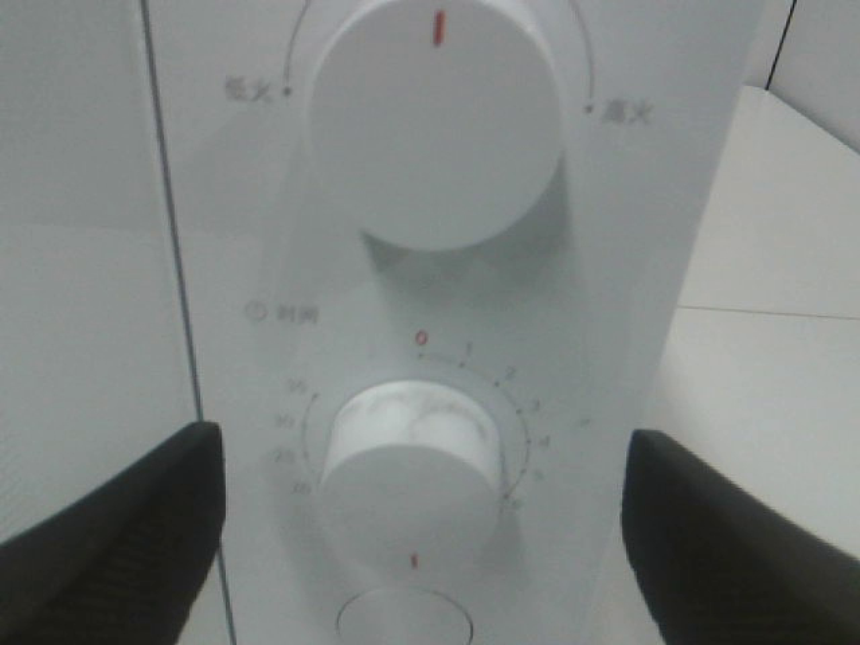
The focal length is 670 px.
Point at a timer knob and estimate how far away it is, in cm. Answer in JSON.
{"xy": [410, 465], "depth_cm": 12.3}
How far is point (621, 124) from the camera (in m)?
0.107
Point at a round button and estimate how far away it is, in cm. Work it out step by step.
Pixel: (402, 621)
Edges: (337, 615), (466, 615)
Apparent span = 466 - 337 = 129 px
Actual span ~ 3.3 cm
Distance = focal length * actual span / apparent span = 670 * 3.3 / 129 = 17.1 cm
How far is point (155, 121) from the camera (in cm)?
10.9
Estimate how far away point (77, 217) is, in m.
0.119
